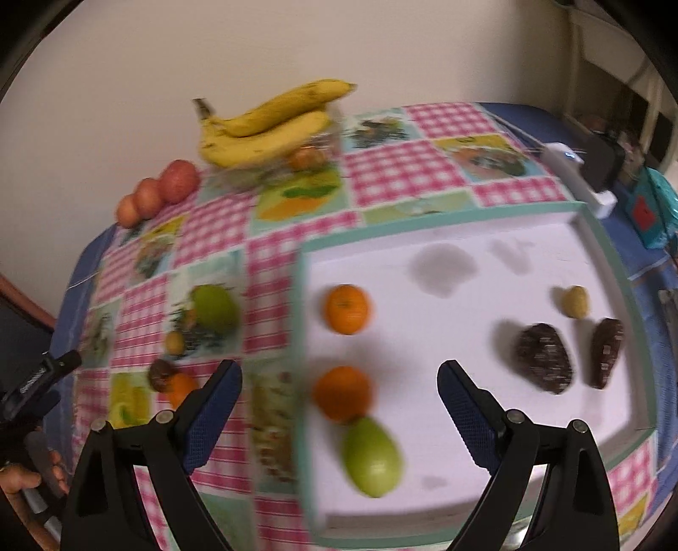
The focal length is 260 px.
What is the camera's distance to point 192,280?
0.889ft

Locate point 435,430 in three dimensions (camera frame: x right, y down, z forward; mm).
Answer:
(66, 94, 148)

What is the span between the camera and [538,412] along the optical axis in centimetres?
12.9

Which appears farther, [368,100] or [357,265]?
[368,100]

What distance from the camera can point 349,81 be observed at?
31.9cm

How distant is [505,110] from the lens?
12.15 inches

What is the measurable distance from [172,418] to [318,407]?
3.95 inches

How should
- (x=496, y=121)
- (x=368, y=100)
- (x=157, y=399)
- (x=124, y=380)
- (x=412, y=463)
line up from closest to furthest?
1. (x=412, y=463)
2. (x=157, y=399)
3. (x=124, y=380)
4. (x=496, y=121)
5. (x=368, y=100)

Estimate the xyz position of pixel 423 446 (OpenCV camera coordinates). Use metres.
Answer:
(0.058, 0.104, 0.145)

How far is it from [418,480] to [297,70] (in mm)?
513

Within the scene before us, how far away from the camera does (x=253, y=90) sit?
31.4 cm

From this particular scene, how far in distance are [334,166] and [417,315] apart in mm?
219

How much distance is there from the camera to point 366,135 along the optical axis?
13.01 inches

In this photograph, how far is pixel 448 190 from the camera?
0.762 ft

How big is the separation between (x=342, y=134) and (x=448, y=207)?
0.223 metres

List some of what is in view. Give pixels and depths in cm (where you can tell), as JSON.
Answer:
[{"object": "green fruit", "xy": [214, 308], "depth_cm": 20.6}, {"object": "white tray", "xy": [441, 452], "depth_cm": 14.0}, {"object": "small yellow fruit", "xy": [575, 301]}, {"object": "clear bowl", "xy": [271, 170]}, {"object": "brown fruit", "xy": [161, 375], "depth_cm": 19.5}, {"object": "orange", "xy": [181, 388], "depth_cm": 18.2}]

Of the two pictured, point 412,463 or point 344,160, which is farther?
point 344,160

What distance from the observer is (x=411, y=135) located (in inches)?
12.20
